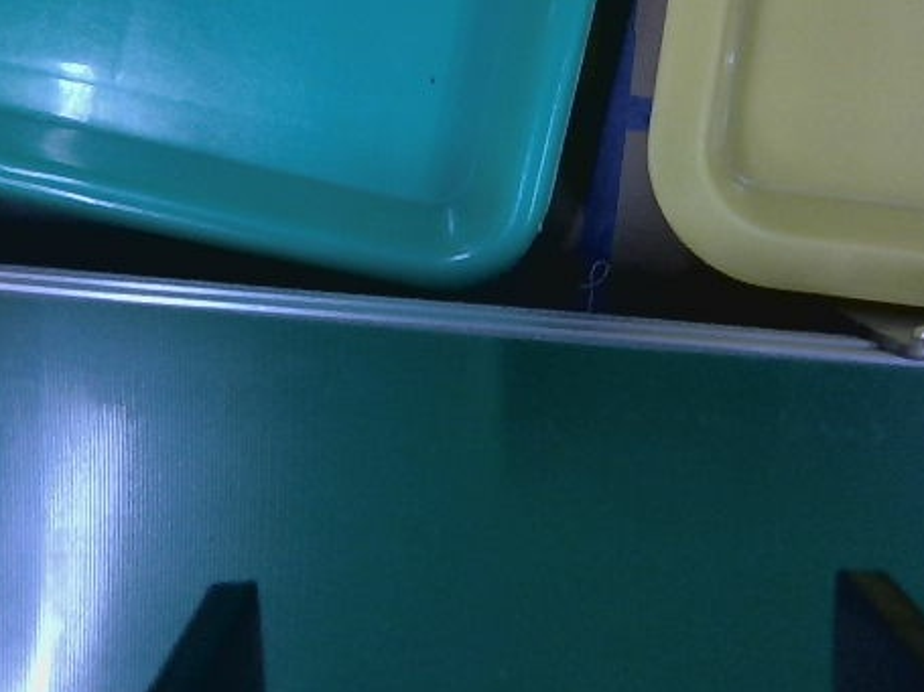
How big is the sideways gap from the hand to the teal tray located at 289,29, and which way (m)?
=> Left: 0.063m.
Estimate how far the yellow tray located at 884,116 sits to the left or right of the gripper tips. Give it in m.
=> Right: 0.101m.
Estimate the vertical offset, in the gripper's frame, from the end-effector axis to the teal tray located at 289,29. Give it in m.
=> Up: 0.109m.
camera view, up or down, to get the fingers pointed at the yellow tray located at 884,116
=> Up.
